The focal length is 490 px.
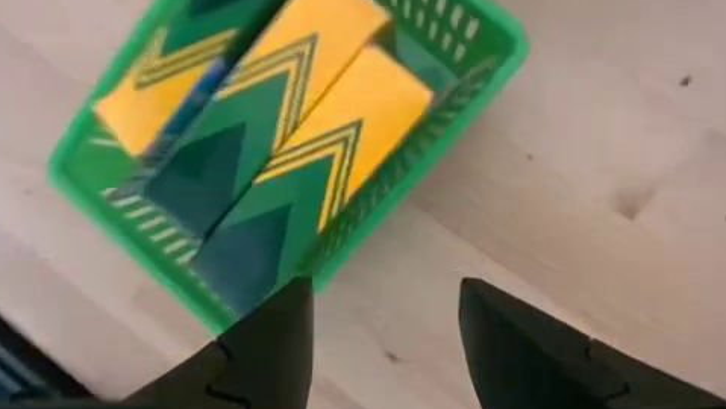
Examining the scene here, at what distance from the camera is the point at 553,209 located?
0.749 ft

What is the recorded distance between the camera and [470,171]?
232mm

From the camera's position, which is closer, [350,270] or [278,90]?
[278,90]

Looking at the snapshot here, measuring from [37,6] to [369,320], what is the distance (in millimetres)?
242

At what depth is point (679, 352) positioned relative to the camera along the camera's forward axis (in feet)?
0.737

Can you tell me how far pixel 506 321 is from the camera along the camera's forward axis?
0.082 metres

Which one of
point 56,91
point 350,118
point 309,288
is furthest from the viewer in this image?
point 56,91

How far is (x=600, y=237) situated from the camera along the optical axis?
22.6 centimetres

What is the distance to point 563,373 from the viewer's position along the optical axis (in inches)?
2.59

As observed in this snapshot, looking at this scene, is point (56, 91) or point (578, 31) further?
point (56, 91)

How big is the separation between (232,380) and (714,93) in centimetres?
23.8

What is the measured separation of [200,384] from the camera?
6.1cm

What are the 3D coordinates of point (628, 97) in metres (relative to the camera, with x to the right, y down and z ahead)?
(0.116, -0.047, 0.221)

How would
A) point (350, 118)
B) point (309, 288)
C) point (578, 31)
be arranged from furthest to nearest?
1. point (578, 31)
2. point (350, 118)
3. point (309, 288)

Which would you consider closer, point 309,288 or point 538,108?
point 309,288

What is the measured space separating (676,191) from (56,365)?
1.091ft

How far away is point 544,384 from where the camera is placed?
0.233ft

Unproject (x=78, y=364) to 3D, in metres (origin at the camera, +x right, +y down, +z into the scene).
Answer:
(-0.162, 0.091, 0.271)

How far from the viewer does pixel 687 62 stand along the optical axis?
0.216 m

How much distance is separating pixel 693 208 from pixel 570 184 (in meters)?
0.053

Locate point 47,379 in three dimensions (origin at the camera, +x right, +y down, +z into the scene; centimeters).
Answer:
(-17.8, 9.9, 26.8)

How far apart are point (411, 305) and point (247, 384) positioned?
0.609 feet

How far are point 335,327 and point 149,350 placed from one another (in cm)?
10.6
